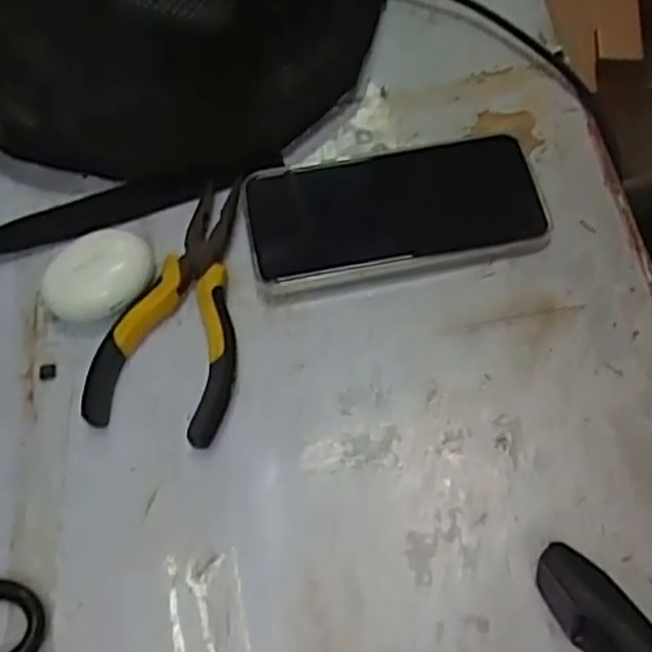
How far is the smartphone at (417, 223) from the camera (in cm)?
44.8
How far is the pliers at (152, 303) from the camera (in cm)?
42.2
